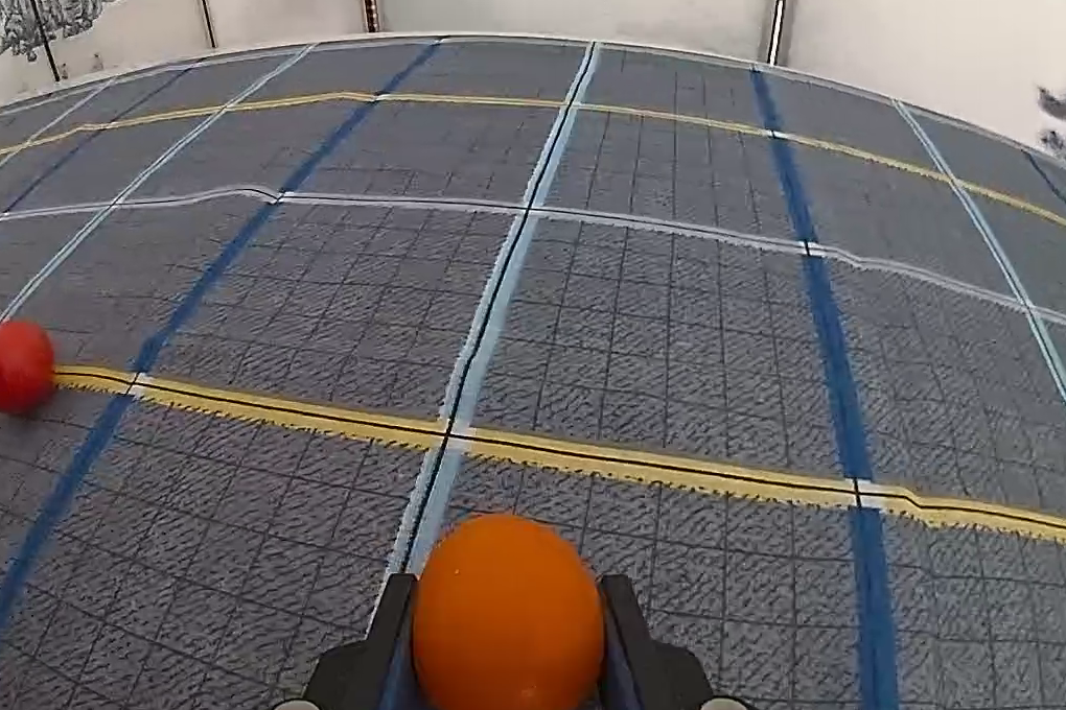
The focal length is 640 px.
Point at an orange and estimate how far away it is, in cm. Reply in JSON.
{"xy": [508, 614], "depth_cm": 9.7}
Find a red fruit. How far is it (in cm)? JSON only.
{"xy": [15, 355], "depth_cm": 15.8}
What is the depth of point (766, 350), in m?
0.176
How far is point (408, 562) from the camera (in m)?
0.137
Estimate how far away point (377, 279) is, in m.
0.202
